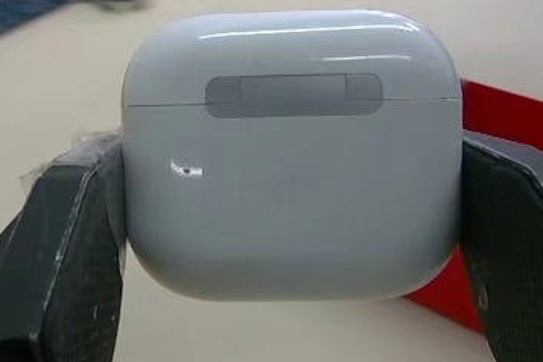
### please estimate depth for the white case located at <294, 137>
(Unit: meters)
~0.089 m

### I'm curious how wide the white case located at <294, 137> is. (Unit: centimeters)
~5.1 cm

